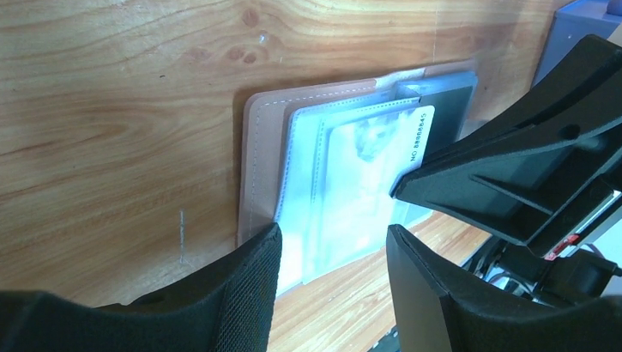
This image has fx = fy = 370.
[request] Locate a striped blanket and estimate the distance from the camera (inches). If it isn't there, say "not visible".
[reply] not visible
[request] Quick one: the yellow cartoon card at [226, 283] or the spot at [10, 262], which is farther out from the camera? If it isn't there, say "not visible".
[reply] not visible
